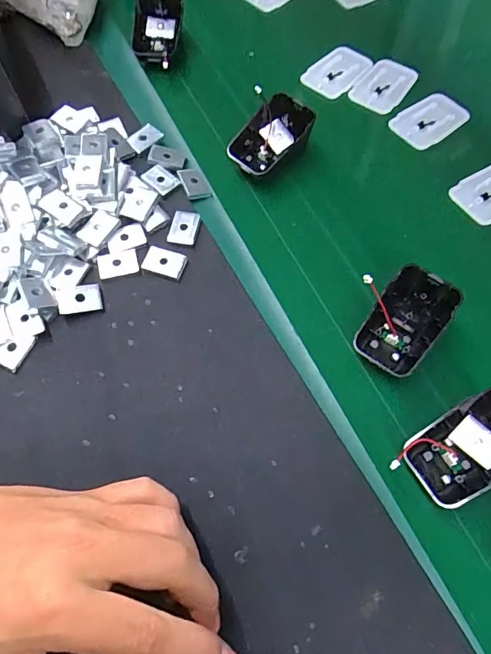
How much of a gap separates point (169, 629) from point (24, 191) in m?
0.290

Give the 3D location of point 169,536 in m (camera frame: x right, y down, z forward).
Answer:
(-0.035, 0.097, 0.212)

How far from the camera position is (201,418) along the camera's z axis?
0.286m

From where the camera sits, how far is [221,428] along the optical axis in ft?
0.929

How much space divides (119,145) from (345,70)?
0.230 meters

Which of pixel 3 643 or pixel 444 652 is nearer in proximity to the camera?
pixel 3 643

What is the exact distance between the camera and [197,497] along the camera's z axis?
0.868 feet

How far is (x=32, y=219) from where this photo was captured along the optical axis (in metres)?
0.326

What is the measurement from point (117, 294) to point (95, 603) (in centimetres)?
19.6

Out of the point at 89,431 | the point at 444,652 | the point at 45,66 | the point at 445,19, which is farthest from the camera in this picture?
the point at 445,19

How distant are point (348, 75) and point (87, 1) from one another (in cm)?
25.4

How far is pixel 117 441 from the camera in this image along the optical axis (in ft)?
0.915

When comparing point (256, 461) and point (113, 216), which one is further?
point (113, 216)

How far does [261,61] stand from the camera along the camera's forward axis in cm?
57.3

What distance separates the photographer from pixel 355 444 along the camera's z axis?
283 millimetres

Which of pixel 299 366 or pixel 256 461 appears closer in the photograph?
pixel 256 461

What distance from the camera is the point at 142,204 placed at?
34.3cm

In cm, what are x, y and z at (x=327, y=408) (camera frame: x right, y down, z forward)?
(5.2, 5.2, 29.1)

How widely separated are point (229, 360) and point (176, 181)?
15.6 cm

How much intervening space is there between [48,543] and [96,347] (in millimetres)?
140

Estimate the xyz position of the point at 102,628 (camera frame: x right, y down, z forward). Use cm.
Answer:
(-5.6, 11.8, 17.8)

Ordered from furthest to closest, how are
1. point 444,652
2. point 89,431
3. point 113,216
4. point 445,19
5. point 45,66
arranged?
point 445,19, point 45,66, point 113,216, point 89,431, point 444,652

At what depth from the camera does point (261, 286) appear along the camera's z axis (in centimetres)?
33.3
